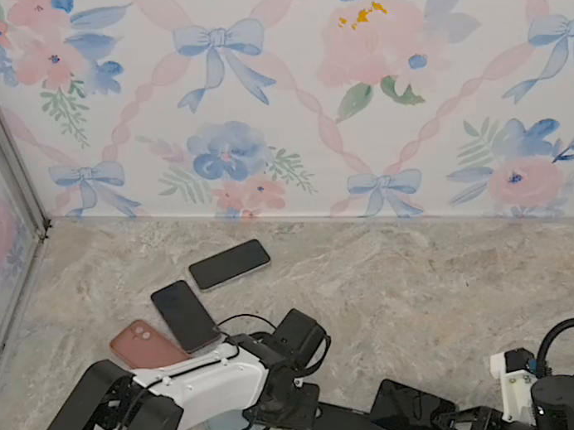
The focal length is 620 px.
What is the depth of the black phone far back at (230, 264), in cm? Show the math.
Opposite edges: (194, 279), (267, 249)
Physical size ≈ 14.8 cm
Apparent size = √((267 - 194)² + (279 - 249)²) = 79 px
Depth = focal length × physical size / apparent size = 620 × 14.8 / 79 = 116.2 cm
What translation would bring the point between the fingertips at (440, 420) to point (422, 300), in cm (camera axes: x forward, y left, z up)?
29.6, -3.6, 15.2
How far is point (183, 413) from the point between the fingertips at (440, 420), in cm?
41.8
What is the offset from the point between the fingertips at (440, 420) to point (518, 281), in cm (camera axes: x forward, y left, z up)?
32.8, -21.9, 18.6
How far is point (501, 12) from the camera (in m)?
0.947
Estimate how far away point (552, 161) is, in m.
1.168
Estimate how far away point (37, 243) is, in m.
1.259
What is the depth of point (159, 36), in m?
0.977
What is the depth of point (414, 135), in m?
1.122
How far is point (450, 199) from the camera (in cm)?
123.7
